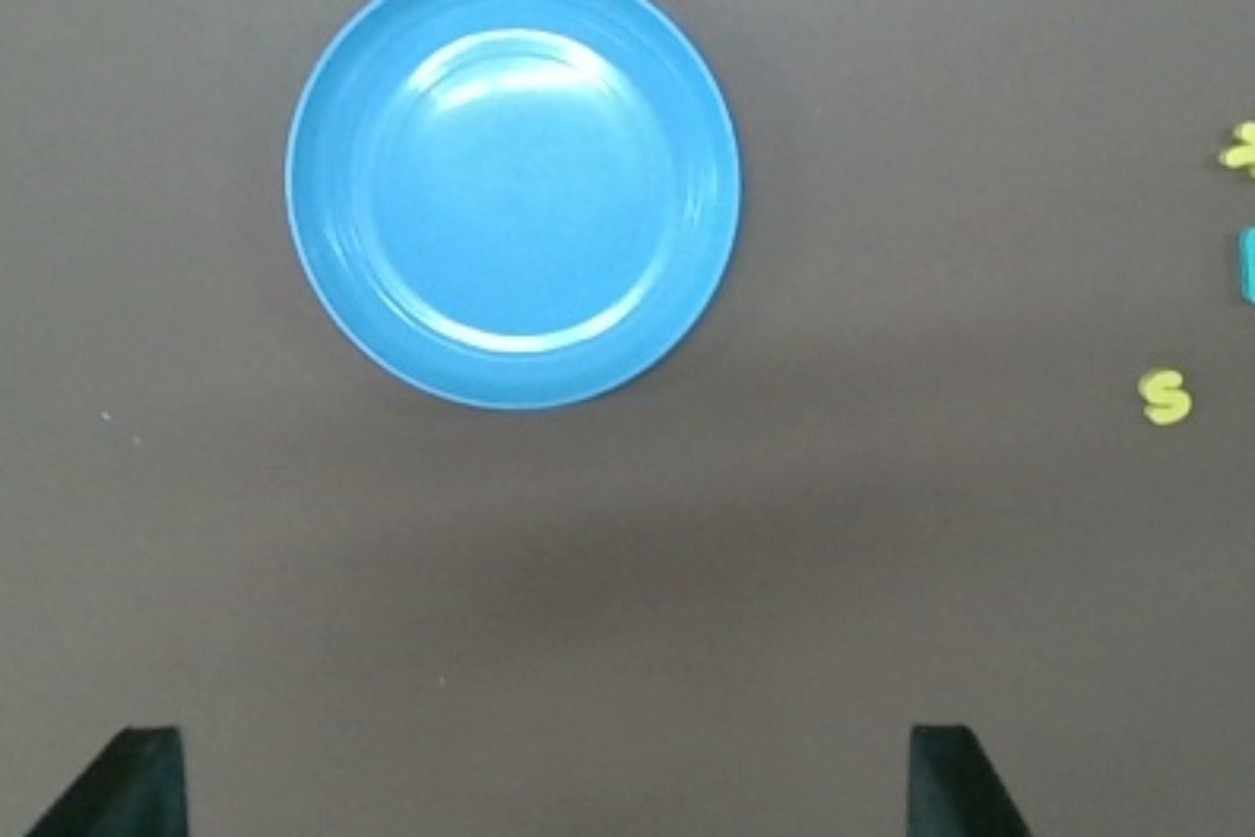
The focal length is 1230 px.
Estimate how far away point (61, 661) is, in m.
0.586
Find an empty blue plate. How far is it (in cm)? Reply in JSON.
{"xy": [514, 182], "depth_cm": 54.9}
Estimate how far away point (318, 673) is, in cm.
58.7
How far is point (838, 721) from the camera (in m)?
0.590
